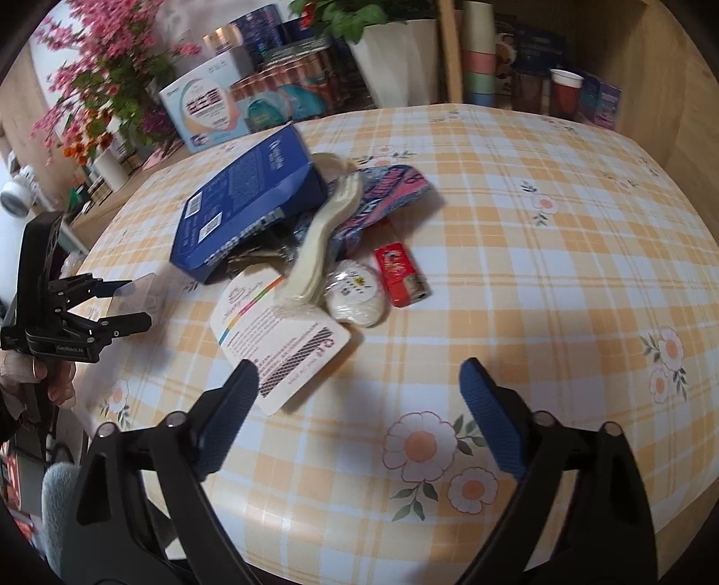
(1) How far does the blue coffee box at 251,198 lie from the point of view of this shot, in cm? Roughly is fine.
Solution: The camera is 20 cm from the blue coffee box at 251,198.
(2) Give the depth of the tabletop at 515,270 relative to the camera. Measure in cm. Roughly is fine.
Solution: The tabletop at 515,270 sits about 17 cm away.
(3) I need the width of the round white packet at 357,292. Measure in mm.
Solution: Approximately 41 mm.
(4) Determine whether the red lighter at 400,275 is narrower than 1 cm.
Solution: No.
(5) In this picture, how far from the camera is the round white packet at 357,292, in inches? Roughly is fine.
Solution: The depth is 7 in.
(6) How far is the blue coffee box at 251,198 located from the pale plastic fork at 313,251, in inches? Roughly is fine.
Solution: I get 3 in.
